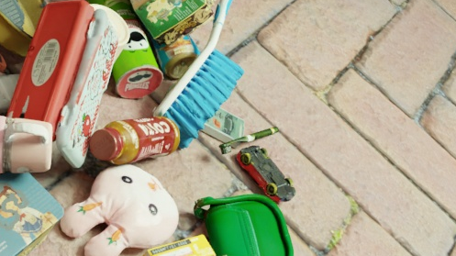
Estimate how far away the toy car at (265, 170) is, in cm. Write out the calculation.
Opposite edges: (244, 147), (288, 201)
Real span across the view ≈ 10.4 cm
Span in pixels = √((288 - 244)² + (201 - 147)²) = 70 px
Focal length ≈ 840 px
Distance = focal length × real span / span in pixels = 840 × 10.4 / 70 = 124.8 cm
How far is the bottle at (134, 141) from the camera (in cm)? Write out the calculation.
Opposite edges: (88, 146), (179, 135)
Real span across the view ≈ 12.1 cm
Span in pixels = √((179 - 88)² + (146 - 135)²) = 92 px
Distance = focal length × real span / span in pixels = 840 × 12.1 / 92 = 110.5 cm
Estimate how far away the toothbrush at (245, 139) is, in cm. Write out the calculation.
Opposite edges: (220, 150), (278, 129)
Real span across the view ≈ 9.5 cm
Span in pixels = √((278 - 220)² + (150 - 129)²) = 62 px
Distance = focal length × real span / span in pixels = 840 × 9.5 / 62 = 128.7 cm
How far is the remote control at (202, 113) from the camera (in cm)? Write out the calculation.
Opposite edges: (158, 115), (232, 115)
Real span across the view ≈ 11.3 cm
Span in pixels = 232 - 158 = 74 px
Distance = focal length × real span / span in pixels = 840 × 11.3 / 74 = 128.3 cm
